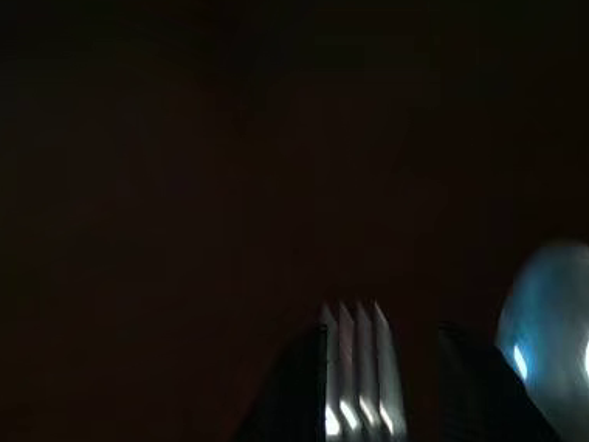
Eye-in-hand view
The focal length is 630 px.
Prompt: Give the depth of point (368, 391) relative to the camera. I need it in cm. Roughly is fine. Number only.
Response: 12

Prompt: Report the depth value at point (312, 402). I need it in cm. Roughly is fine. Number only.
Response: 8

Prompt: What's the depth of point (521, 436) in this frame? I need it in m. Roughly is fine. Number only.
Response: 0.07

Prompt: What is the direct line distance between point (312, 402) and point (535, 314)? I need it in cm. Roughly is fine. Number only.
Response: 8

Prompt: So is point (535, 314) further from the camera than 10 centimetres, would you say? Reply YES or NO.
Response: YES

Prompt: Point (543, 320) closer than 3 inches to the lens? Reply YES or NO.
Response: NO

